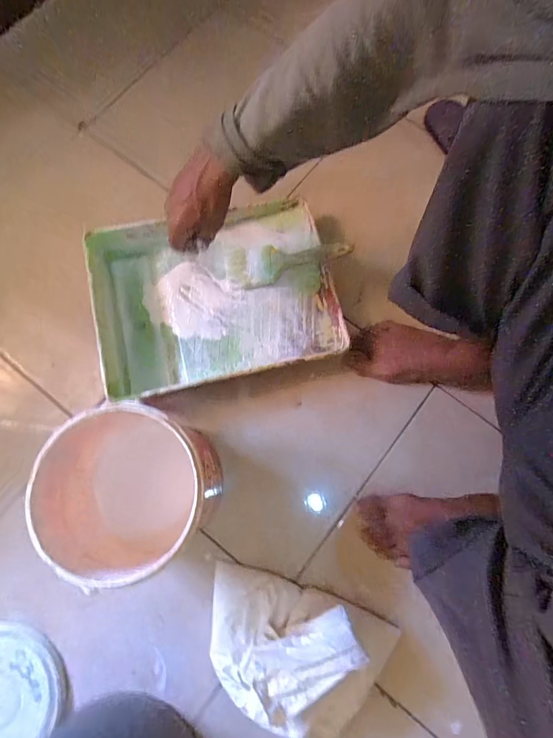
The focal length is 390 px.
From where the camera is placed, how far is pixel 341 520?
57.5 cm

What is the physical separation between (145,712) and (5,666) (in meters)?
0.200

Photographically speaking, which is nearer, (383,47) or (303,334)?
(383,47)

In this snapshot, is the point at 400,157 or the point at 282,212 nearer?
the point at 400,157

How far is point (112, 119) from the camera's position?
0.703 metres

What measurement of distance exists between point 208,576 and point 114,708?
19.5 centimetres

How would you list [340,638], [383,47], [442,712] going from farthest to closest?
[442,712]
[340,638]
[383,47]

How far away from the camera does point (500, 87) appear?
0.334 meters

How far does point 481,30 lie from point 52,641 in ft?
2.671

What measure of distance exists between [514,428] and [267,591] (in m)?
0.374

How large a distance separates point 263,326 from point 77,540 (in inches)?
15.22

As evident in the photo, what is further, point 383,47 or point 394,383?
point 394,383

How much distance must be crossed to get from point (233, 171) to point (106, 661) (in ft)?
2.111

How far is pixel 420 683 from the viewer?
1.719ft

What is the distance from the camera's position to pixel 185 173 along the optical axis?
1.333 ft

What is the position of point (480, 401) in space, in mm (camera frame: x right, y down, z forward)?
(310, 50, 586)

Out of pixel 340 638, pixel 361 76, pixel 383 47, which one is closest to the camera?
pixel 383 47

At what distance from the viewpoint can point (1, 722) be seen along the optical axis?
0.501m

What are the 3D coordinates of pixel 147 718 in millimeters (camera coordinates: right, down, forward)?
(-170, 461, 509)

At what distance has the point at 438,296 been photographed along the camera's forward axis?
17.04 inches

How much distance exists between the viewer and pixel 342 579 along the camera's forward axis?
55.3cm

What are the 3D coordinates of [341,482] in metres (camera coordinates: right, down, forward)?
(0.100, 0.174, 0.591)

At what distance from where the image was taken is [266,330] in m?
0.601
